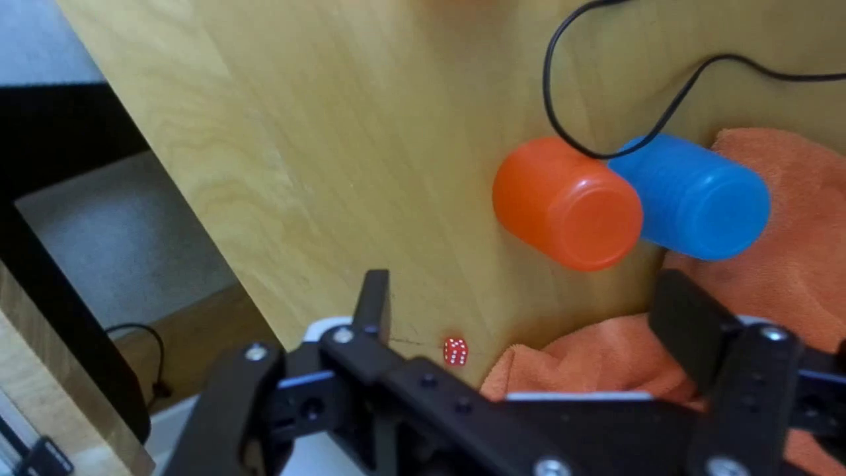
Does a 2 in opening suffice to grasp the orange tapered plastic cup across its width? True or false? False
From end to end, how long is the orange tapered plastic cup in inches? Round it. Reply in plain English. 4 in.
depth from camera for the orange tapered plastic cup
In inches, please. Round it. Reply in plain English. The orange tapered plastic cup sits about 10 in away.
